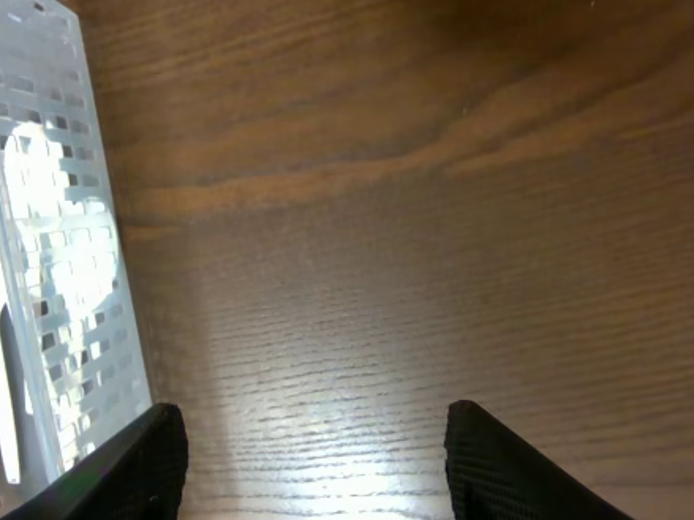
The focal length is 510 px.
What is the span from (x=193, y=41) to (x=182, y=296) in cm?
13.3

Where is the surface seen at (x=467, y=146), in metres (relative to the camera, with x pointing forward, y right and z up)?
(0.247, 0.056, 0.054)

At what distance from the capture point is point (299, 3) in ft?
0.811

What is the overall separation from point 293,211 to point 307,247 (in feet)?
0.065

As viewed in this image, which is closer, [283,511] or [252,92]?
[252,92]

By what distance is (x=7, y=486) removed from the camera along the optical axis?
296 millimetres

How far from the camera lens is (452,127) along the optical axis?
24.6 cm

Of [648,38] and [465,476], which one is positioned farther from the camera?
[648,38]

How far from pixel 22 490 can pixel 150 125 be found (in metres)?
0.236

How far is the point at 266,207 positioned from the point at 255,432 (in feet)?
0.404

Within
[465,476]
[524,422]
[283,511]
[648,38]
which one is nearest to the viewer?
[465,476]

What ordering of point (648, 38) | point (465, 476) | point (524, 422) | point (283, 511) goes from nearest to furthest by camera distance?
point (465, 476) < point (648, 38) < point (524, 422) < point (283, 511)

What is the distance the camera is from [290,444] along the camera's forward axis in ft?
0.911

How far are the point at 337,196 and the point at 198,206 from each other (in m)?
0.074

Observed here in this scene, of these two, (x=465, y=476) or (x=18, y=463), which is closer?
(x=465, y=476)

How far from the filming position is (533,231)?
248 mm

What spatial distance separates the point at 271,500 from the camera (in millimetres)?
283

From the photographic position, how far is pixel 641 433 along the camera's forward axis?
0.254m

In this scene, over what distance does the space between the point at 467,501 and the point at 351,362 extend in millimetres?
182

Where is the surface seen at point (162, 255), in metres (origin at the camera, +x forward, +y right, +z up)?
(0.272, -0.101, 0.003)

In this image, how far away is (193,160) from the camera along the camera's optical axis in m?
0.264

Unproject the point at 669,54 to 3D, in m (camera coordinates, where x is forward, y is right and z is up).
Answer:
(0.232, 0.140, 0.089)

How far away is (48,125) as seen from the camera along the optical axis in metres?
0.228
